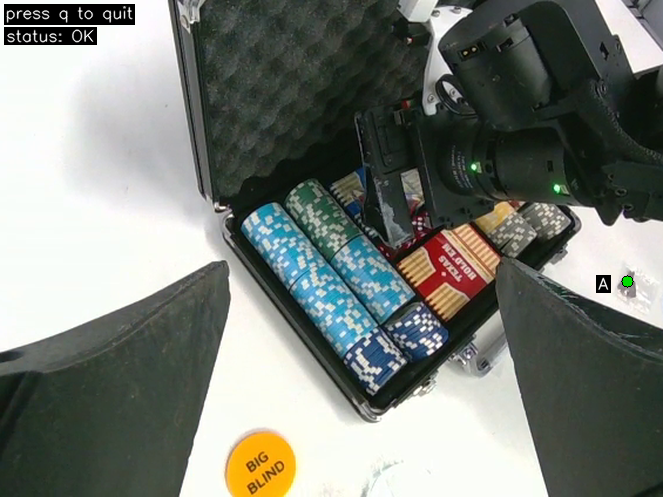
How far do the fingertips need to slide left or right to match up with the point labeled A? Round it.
right by 0.28 meters
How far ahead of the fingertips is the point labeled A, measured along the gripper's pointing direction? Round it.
approximately 0.18 meters
